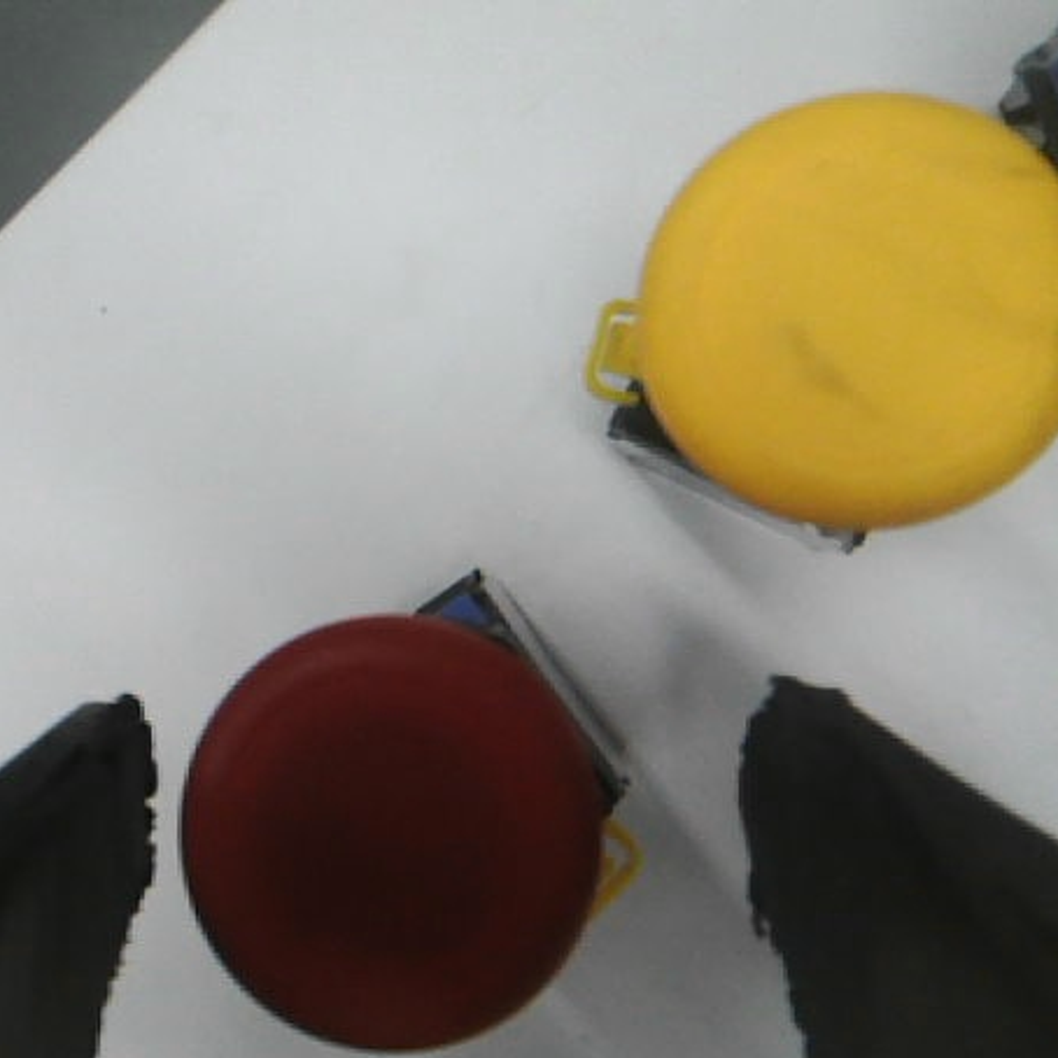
If I crop a thin strip at a time from the left side, which of the red button at (392, 802) or the yellow button at (870, 297) stays in the picture longer?

the yellow button

From the camera's view, does putting your hand on the left side of the red button at (392, 802) and pushing move the red button at (392, 802) toward the yellow button at (870, 297)?

yes

With scissors working down from the picture's top, which of the yellow button at (870, 297) or the red button at (392, 802) do they reach first?

the yellow button

